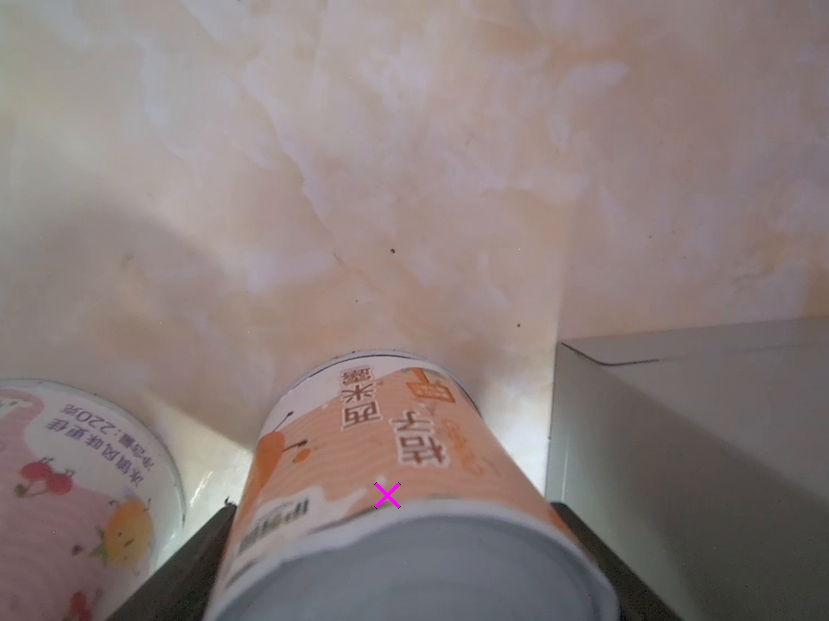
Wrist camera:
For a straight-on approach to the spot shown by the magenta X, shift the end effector 0 millimeters to the right and 39 millimeters up.
